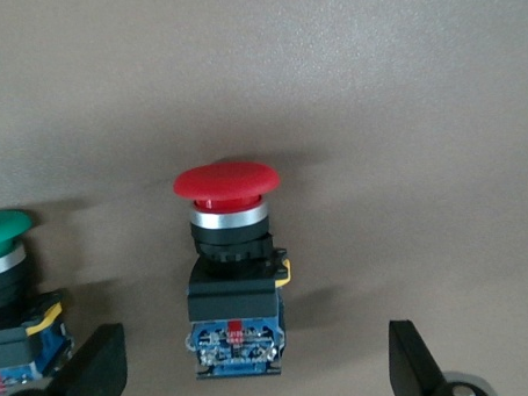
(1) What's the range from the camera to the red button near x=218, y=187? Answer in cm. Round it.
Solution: 16 cm
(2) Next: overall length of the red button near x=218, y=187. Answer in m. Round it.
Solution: 0.04 m
